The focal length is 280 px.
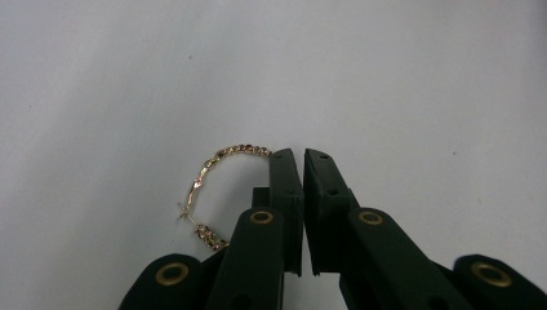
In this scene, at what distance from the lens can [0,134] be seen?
11.1cm

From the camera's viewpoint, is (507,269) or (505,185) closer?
(507,269)

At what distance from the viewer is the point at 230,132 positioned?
4.69 inches

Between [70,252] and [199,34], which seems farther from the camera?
[199,34]

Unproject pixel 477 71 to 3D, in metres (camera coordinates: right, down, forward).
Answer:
(0.101, -0.041, 0.138)

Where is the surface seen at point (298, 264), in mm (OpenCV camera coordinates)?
(7, 30, 77)

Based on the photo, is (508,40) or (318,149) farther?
(508,40)

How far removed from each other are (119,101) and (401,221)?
129 mm

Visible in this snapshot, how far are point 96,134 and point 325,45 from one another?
10.9 cm

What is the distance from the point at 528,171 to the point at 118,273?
6.98 inches

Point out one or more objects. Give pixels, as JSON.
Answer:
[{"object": "gold hoop earring", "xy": [214, 160]}]

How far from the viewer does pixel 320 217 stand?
0.251 feet

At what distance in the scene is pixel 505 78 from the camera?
0.453 ft

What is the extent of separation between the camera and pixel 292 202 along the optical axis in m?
0.076

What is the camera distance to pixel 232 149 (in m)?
0.117

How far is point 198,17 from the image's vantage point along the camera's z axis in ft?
0.436

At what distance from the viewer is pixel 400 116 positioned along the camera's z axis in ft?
0.419

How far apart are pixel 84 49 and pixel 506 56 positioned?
0.669 ft
